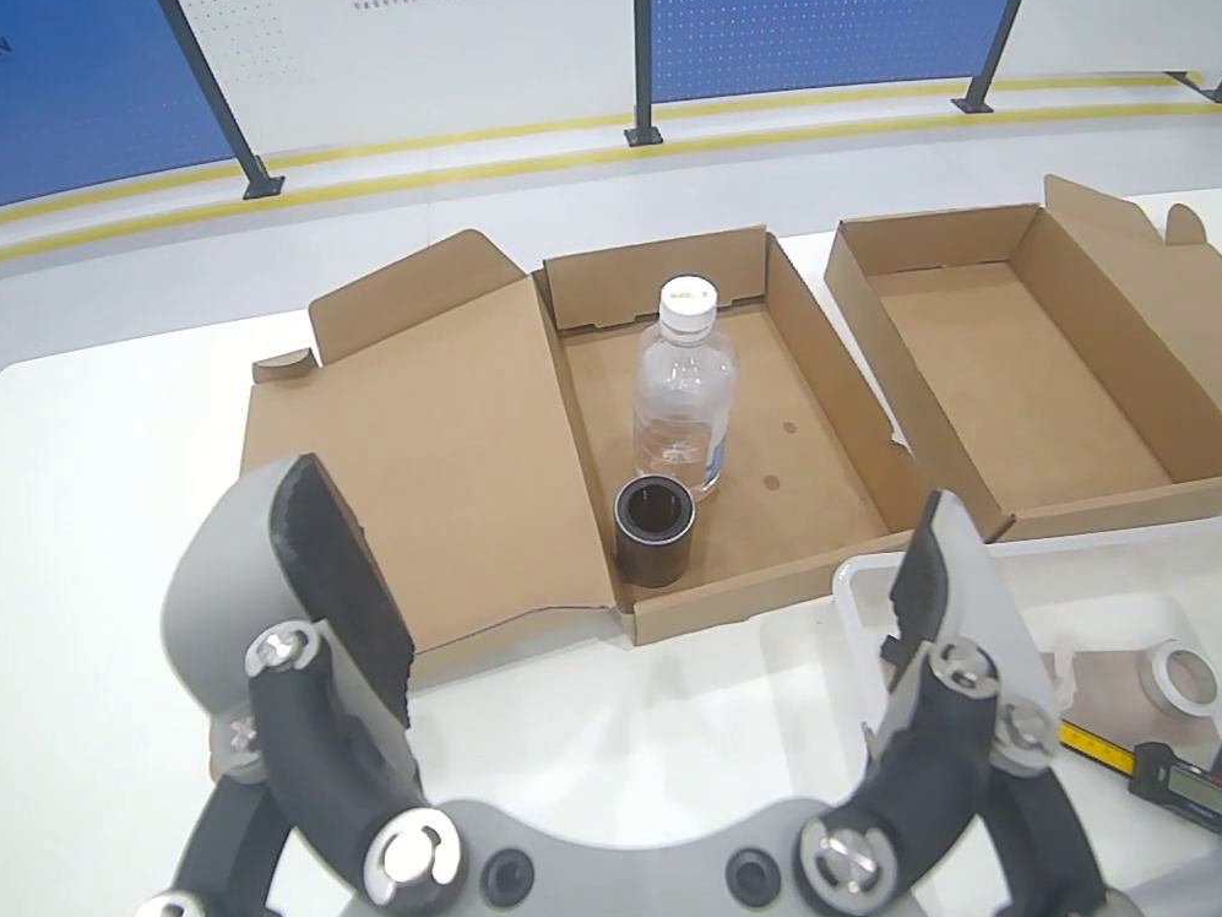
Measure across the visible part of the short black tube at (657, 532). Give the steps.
Physical span ~ 4.7 cm
Endpoints: (615, 532), (693, 532)
Apparent span = 693 - 615 = 78 px
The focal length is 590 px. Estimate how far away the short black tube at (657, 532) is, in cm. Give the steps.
Distance from the camera = focal length * physical span / apparent span = 590 * 4.7 / 78 = 35.6 cm
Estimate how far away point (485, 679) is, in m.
0.381
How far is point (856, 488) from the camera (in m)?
0.453
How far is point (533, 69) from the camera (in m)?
2.109
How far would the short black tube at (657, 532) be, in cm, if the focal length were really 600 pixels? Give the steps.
Distance from the camera = focal length * physical span / apparent span = 600 * 4.7 / 78 = 36.2 cm
